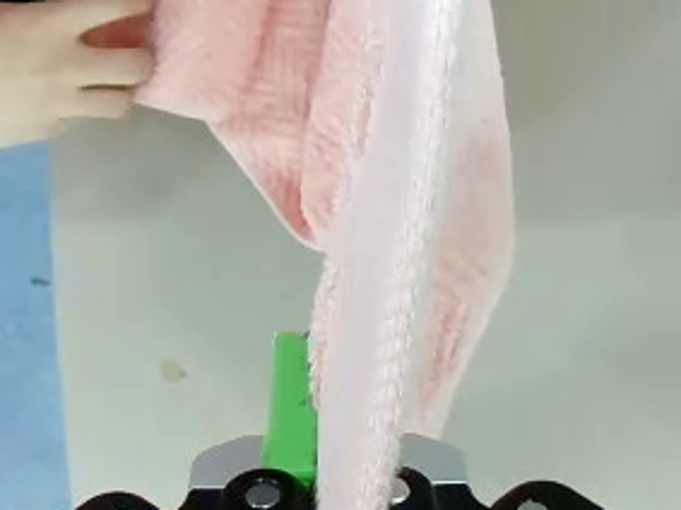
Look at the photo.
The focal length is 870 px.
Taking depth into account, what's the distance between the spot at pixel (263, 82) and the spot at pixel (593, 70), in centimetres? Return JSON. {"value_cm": 20.4}
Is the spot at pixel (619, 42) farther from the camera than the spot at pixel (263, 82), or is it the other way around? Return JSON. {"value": "spot at pixel (263, 82)"}
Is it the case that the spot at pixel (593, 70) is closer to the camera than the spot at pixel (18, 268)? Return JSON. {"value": true}
